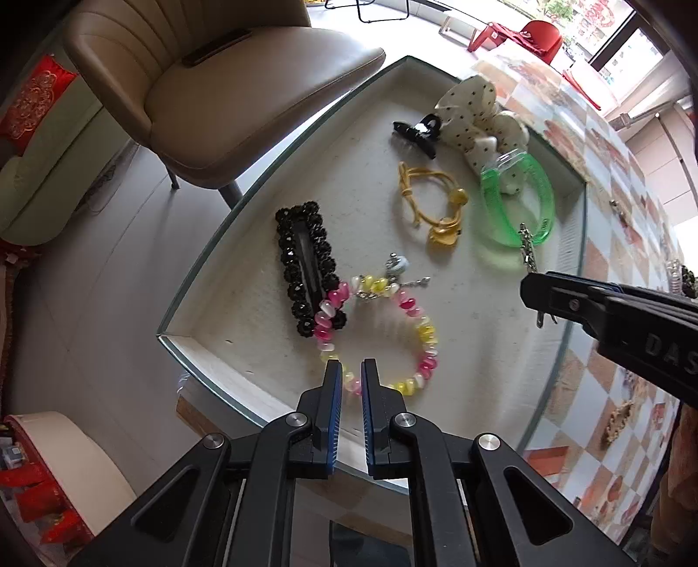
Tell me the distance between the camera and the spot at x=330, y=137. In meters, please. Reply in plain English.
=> The camera is 0.163m from the spot at x=330, y=137.
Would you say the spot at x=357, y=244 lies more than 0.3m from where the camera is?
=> No.
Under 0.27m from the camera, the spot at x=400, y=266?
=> Yes.
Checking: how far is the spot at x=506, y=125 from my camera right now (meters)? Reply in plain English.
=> Roughly 0.159m.
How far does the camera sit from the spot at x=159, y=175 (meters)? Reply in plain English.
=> It's about 0.746m away.
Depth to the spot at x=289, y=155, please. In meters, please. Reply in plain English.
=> Its depth is about 0.137m.
